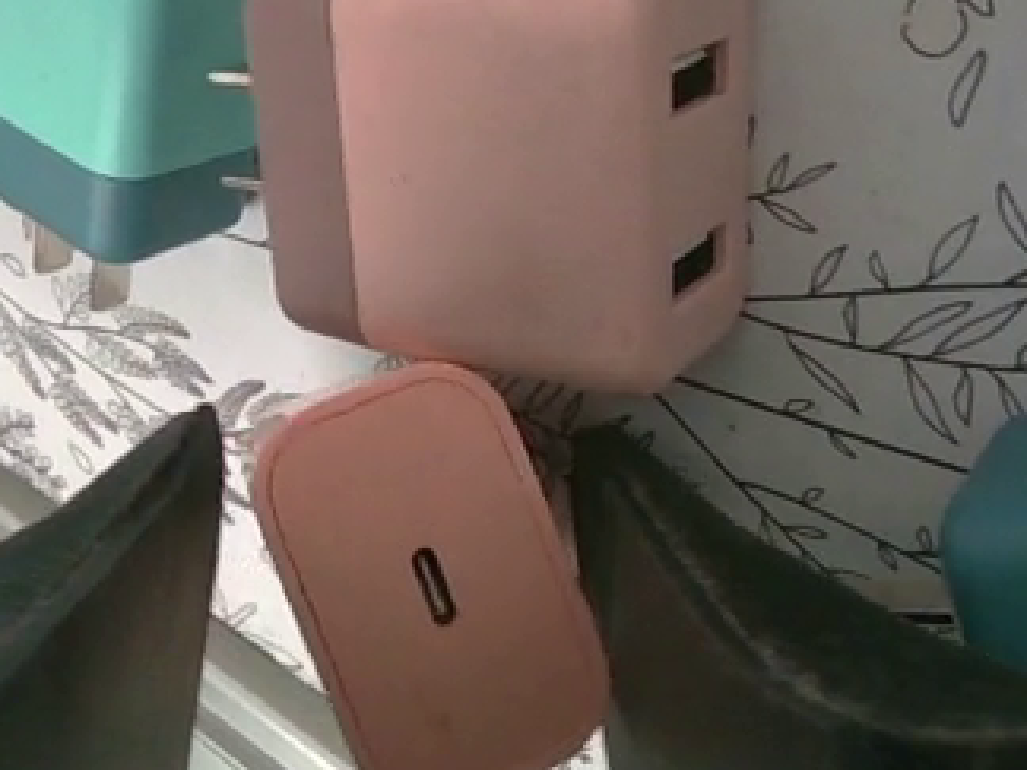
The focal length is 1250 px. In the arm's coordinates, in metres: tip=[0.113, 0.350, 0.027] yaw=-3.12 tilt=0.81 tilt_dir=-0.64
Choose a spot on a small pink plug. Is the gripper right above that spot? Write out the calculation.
Small pink plug: pixel (432, 584)
Going straight down, the gripper lands at: (479, 404)
Gap right in the picture ≈ 0.023 m (measured in the arm's xy plane; from this camera angle, the point appears left of the landing spot)
Gap up in the picture ≈ 0.006 m (measured in the arm's xy plane; from this camera angle, the point appears below the landing spot)
Picture right, in the arm's axes = (cos(yaw), sin(yaw)) = (cos(-3.12), sin(-3.12)) = (-1.000, -0.022)
Picture up, in the arm's axes = (-sin(yaw), cos(yaw)) = (0.022, -1.000)
Move = gap right * picture right + gap up * picture up = 0.023 * (-1.000, -0.022) + 0.006 * (0.022, -1.000) = (-0.023, -0.007) m
Target = tip + move = (0.113, 0.350) + (-0.023, -0.007) = (0.090, 0.343) m
Distance to move = sqrt((-0.023)^2 + (-0.007)^2) = 0.024 m
Lined up (within 0.02 m)? 0.024 >= 0.02, so no
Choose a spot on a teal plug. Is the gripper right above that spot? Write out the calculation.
Teal plug: pixel (96, 30)
Going straight down, the gripper lands at: (479, 404)
Gap right in the picture ≈ -0.036 m
Gap up in the picture ≈ 0.048 m
Picture right, in the arm's axes = (cos(yaw), sin(yaw)) = (cos(-3.12), sin(-3.12)) = (-1.000, -0.022)
Picture up, in the arm's axes = (-sin(yaw), cos(yaw)) = (0.022, -1.000)
Move = gap right * picture right + gap up * picture up = -0.036 * (-1.000, -0.022) + 0.048 * (0.022, -1.000) = (0.037, -0.047) m
Target = tip + move = (0.113, 0.350) + (0.037, -0.047) = (0.150, 0.303) m
Distance to move = sqrt(0.037^2 + (-0.047)^2) = 0.060 m
Lined up (within 0.02 m)? 0.060 >= 0.02, so no
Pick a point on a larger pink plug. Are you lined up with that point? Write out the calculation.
Larger pink plug: pixel (502, 156)
Going straight down, the gripper lands at: (479, 404)
Gap right in the picture ≈ 0.020 m
Gap up in the picture ≈ 0.044 m
Picture right, in the arm's axes = (cos(yaw), sin(yaw)) = (cos(-3.12), sin(-3.12)) = (-1.000, -0.022)
Picture up, in the arm's axes = (-sin(yaw), cos(yaw)) = (0.022, -1.000)
Move = gap right * picture right + gap up * picture up = 0.020 * (-1.000, -0.022) + 0.044 * (0.022, -1.000) = (-0.019, -0.044) m
Target = tip + move = (0.113, 0.350) + (-0.019, -0.044) = (0.094, 0.306) m
Distance to move = sqrt((-0.019)^2 + (-0.044)^2) = 0.048 m
Lined up (within 0.02 m)? 0.048 >= 0.02, so no
